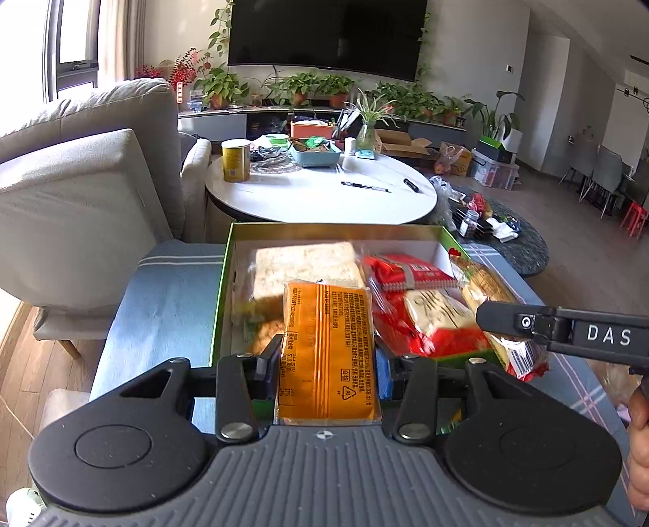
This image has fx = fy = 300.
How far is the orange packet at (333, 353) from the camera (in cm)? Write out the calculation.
Real size ≈ 3.9 cm
Opposite edges: (282, 352), (373, 354)
Apparent size = √((373 − 282)² + (354 − 352)²) = 91 px
Distance = focal length × real size / apparent size = 300 × 3.9 / 91 = 12.9 cm
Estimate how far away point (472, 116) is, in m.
2.420
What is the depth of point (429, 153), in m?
2.321
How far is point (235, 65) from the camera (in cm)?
180.7
